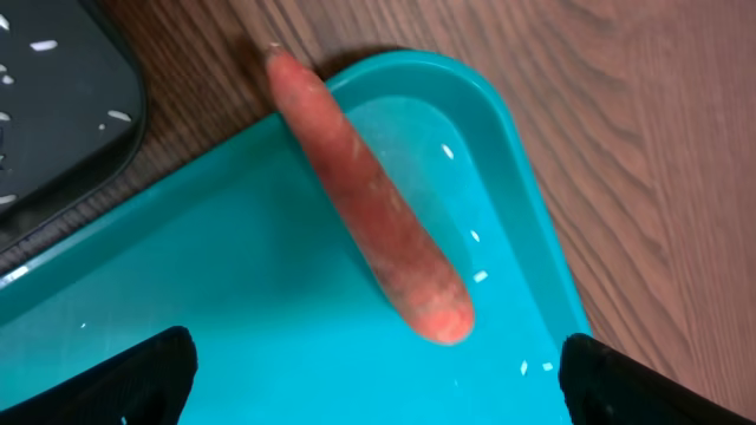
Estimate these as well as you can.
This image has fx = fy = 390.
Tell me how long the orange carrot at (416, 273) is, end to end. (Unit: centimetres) Estimated 12.6 cm.
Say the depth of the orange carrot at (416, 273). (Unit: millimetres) About 139 mm from the camera.
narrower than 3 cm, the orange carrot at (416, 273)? Yes.
